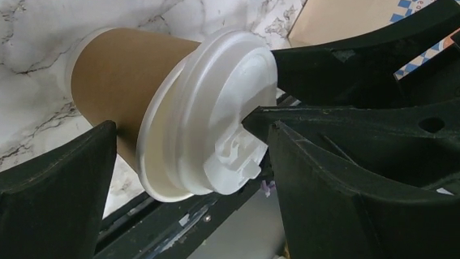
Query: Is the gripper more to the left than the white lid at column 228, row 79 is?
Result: Yes
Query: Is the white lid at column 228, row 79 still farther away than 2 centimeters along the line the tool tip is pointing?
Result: No
